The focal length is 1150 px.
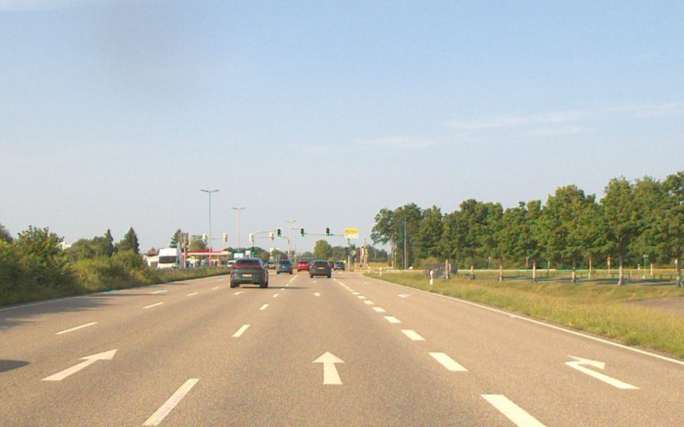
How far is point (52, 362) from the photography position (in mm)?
16442

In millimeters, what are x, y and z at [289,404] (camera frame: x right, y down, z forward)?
(-552, 1938, 12123)

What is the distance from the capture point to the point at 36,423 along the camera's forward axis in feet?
34.6

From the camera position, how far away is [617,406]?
40.4 ft

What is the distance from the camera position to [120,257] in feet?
216

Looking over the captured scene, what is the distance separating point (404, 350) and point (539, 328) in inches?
302

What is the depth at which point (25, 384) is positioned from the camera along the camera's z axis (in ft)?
44.9

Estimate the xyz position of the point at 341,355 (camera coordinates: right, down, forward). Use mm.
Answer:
(-9, 2159, 18139)

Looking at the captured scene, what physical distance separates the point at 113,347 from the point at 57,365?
3.20m

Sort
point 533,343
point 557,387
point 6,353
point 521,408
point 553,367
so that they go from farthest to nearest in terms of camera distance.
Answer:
1. point 533,343
2. point 6,353
3. point 553,367
4. point 557,387
5. point 521,408

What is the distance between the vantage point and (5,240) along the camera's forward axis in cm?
3802

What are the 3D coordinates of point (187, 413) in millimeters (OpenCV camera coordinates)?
(-1542, 1904, 11388)

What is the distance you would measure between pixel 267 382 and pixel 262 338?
7.78 m

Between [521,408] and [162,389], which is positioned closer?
[521,408]

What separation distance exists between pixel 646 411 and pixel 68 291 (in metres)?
34.1

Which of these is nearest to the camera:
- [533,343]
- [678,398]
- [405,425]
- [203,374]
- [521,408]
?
[405,425]

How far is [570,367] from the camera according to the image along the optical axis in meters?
16.7

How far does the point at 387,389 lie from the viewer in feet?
44.8

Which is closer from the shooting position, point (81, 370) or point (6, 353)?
point (81, 370)

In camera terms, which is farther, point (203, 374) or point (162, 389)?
point (203, 374)

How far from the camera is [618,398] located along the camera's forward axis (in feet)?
42.5

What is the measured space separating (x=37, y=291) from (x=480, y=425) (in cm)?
3183

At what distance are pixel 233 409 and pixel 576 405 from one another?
3671 millimetres
